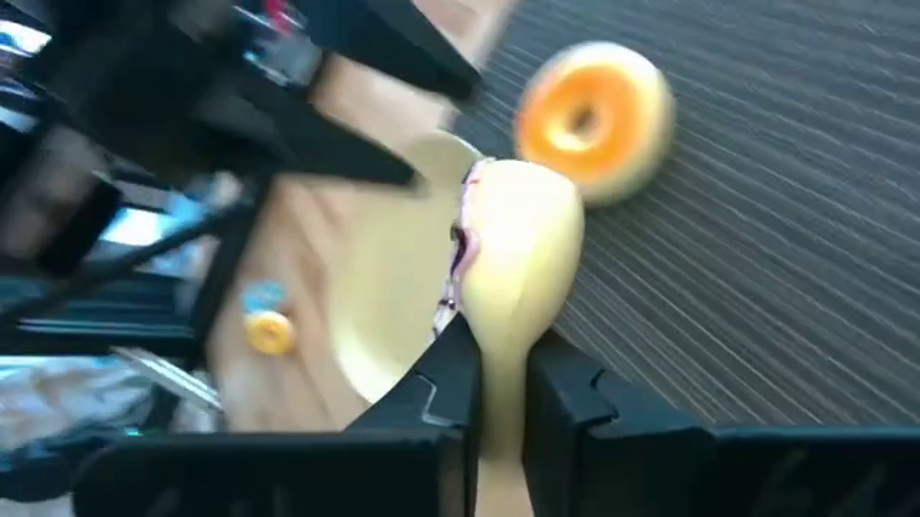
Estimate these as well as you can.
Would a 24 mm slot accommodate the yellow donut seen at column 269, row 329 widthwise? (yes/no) no
